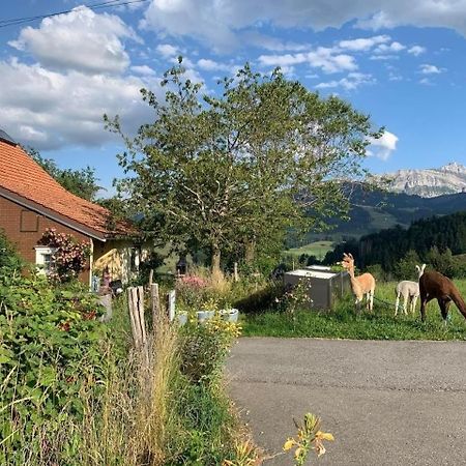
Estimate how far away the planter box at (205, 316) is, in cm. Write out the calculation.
Edge pixels: (196, 315), (214, 314)
Real size ≈ 34.9 cm
Size in pixels = √((214 - 196)² + (315 - 314)²) = 18 px
Focal length ≈ 530 px
Distance = focal length × real size / size in pixels = 530 × 34.9 / 18 = 1027.6 cm
